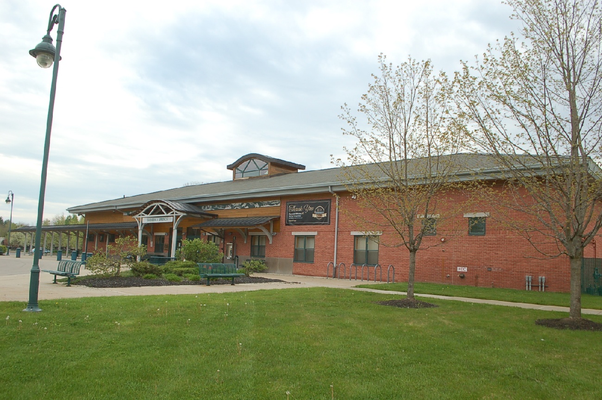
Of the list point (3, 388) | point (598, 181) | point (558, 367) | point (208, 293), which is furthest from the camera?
point (208, 293)

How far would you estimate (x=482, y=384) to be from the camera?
5.74 meters

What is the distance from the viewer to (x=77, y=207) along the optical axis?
147 ft

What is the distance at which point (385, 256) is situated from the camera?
72.5ft

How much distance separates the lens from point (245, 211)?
95.7 feet

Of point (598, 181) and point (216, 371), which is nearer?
point (216, 371)

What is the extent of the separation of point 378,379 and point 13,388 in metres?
4.15

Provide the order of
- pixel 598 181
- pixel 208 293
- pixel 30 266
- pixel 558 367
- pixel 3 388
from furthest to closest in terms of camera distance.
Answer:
pixel 30 266, pixel 208 293, pixel 598 181, pixel 558 367, pixel 3 388

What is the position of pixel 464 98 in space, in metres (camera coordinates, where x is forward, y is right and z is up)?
(11.01, 3.82, 2.36)

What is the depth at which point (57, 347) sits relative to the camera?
6641mm

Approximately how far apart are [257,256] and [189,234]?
7118 millimetres

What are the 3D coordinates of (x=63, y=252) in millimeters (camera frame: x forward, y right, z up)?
(44906, -22621, -5000)

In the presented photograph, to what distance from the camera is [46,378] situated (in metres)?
5.47

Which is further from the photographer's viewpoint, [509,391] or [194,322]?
[194,322]

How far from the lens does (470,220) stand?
747 inches

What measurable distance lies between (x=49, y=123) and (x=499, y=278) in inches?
645

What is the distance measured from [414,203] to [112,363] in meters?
8.33

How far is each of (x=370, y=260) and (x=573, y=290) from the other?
13.3 metres

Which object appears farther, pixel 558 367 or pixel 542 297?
pixel 542 297

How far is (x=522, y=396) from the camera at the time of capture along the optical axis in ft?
17.6

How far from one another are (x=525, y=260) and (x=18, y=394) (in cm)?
1742

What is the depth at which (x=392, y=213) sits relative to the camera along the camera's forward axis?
17.7 m

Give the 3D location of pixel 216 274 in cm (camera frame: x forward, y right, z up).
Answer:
(1712, -308, -271)
